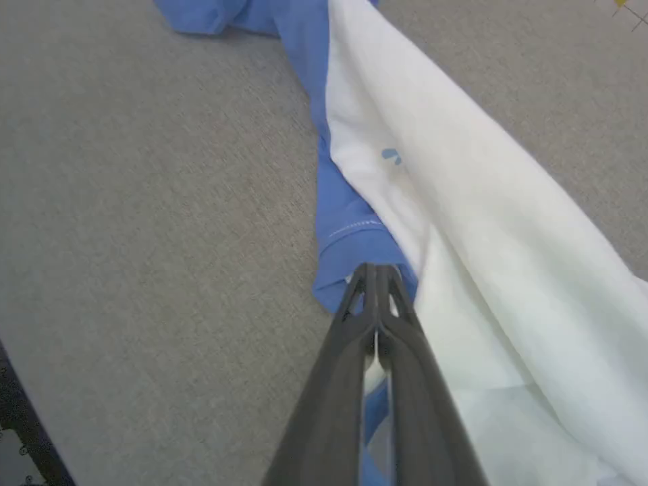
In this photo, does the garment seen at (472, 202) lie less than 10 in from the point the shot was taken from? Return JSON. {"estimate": true}
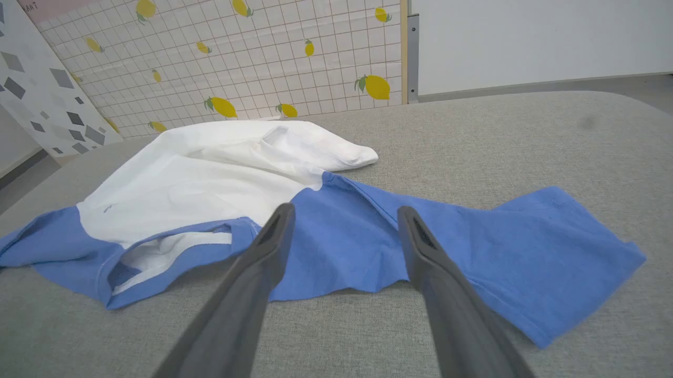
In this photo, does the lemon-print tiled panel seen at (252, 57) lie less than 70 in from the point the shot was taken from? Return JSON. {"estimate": true}
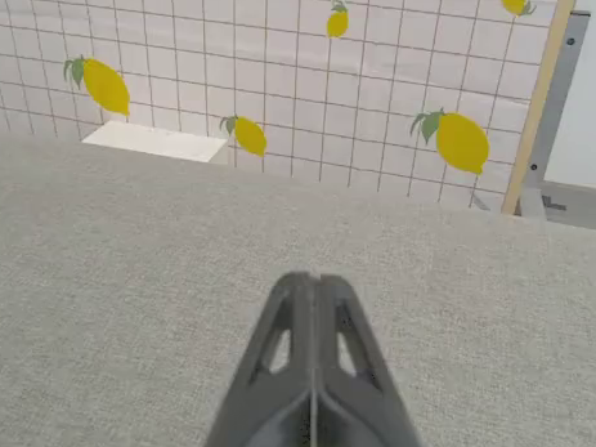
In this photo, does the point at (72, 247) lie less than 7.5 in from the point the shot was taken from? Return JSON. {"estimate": false}
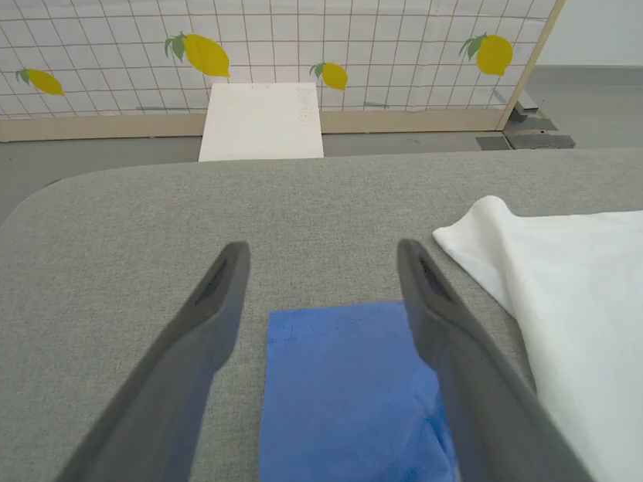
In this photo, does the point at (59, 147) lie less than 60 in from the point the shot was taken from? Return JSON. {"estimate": true}
